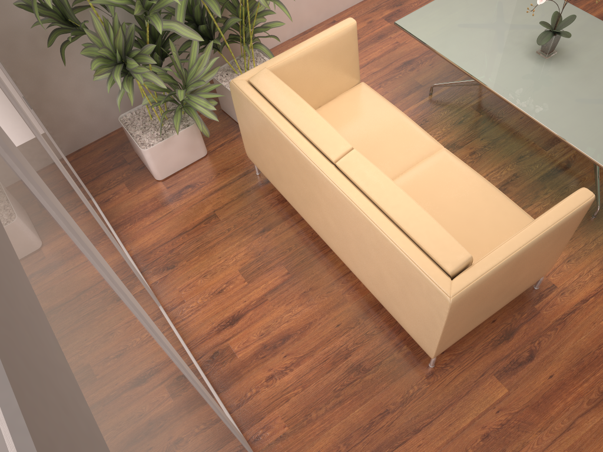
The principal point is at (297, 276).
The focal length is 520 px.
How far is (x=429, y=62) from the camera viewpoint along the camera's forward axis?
4.01 metres

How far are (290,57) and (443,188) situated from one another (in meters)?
1.15

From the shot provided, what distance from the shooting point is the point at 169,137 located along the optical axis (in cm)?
344

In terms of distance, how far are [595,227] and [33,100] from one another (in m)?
3.66

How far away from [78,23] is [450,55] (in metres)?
2.17

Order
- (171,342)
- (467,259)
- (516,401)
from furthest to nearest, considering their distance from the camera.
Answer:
(516,401)
(467,259)
(171,342)

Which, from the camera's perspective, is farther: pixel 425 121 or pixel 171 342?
pixel 425 121

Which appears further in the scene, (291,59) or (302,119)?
(291,59)

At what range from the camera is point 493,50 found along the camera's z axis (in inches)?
125

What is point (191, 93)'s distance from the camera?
11.1ft

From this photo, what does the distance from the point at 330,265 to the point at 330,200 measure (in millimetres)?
651

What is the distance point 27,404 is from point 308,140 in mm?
2530

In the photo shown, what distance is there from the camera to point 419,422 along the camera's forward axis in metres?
2.64

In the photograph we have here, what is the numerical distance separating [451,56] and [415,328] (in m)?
1.76

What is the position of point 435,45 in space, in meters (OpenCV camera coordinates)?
(0.86, -1.45, 3.26)

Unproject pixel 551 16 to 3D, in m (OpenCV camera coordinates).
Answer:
(1.60, -1.64, 3.28)

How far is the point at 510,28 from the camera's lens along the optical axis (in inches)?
129

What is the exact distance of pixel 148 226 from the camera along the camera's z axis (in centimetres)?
346

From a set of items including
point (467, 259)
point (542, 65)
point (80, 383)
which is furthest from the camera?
point (542, 65)

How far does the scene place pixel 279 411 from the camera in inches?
108

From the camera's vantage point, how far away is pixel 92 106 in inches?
147

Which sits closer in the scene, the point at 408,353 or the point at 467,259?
the point at 467,259

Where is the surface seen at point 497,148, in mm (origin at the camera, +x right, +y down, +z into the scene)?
(1347, -863, 3507)
